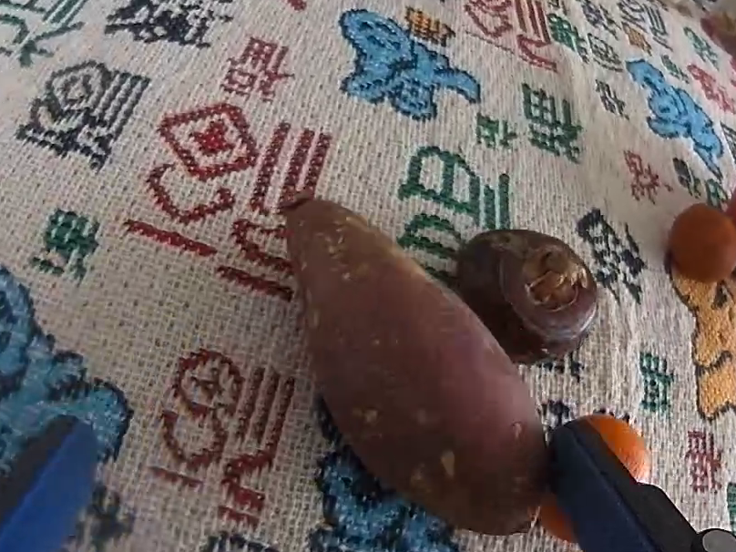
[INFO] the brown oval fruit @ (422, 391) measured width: 4 centimeters
